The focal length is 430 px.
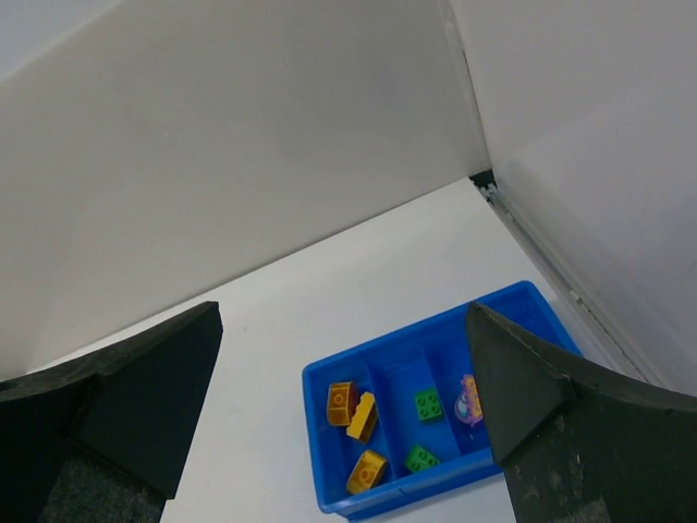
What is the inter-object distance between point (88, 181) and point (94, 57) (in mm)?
210

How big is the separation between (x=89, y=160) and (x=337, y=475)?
0.62m

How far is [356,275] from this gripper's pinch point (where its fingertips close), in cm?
66.5

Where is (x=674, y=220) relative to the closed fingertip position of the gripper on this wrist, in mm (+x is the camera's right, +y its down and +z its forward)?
(295, -54, 237)

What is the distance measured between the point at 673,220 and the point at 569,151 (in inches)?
6.46

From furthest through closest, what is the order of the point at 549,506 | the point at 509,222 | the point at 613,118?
the point at 509,222
the point at 613,118
the point at 549,506

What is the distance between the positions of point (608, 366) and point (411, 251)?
374mm

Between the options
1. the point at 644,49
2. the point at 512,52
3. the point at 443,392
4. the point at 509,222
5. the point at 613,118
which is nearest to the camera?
the point at 644,49

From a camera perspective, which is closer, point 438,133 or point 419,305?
point 419,305

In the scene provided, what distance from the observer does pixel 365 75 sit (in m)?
0.70

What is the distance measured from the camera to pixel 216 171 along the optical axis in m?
0.75

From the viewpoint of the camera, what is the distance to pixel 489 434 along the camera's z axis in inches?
4.83

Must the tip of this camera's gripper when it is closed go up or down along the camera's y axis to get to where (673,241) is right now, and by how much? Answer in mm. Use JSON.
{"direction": "up", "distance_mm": 35}

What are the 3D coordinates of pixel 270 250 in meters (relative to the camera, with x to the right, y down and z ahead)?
(-0.185, -0.018, 0.907)

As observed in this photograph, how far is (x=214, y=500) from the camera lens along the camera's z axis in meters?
0.62

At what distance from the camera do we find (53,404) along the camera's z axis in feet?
0.23

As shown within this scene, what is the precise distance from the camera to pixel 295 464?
61.5 cm

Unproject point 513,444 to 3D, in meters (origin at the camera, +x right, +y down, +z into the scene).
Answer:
(0.038, 0.045, 0.103)

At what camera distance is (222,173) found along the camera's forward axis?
2.493ft

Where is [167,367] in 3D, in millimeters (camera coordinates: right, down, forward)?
(-49, 28, 110)

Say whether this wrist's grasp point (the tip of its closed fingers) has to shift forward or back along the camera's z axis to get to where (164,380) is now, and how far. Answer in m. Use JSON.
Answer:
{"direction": "back", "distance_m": 0.041}

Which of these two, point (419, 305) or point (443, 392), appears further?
point (419, 305)

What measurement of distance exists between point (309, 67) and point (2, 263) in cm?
66.7

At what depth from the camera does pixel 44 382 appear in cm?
7.9

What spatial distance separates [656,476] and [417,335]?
1.817 feet

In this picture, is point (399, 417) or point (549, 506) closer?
point (549, 506)

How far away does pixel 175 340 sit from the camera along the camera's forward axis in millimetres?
115
